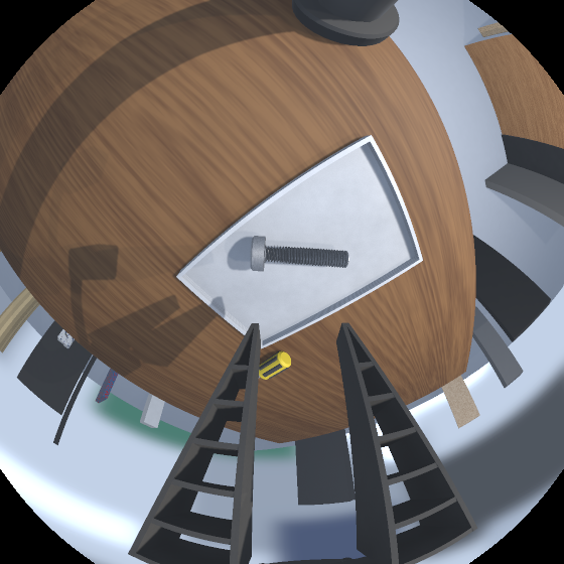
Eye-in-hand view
Input: Would the bolt seen at 294,255 be farther from the viewpoint than the screwdriver seen at 274,365? (Y/N)
Output: N
Input: What's the range from the camera to the tray seen at 310,218?
Output: approximately 177 mm
Input: What's the camera depth reading for the point at 186,243?
Output: approximately 190 mm
Input: Along the viewing direction, how far away is the point at 247,55?
Output: approximately 95 mm
Input: Please tell me the depth of the point at 358,330 as seen from the camera.
Output: approximately 266 mm
Input: How far is the point at 174,249 from where the picture was taken?
Output: approximately 193 mm
Input: Q: distance between the bolt seen at 294,255 and the screwdriver seen at 274,365?
Output: approximately 165 mm
Input: Along the optical axis, what's the offset from the point at 386,74 to the point at 374,269?
Output: approximately 109 mm
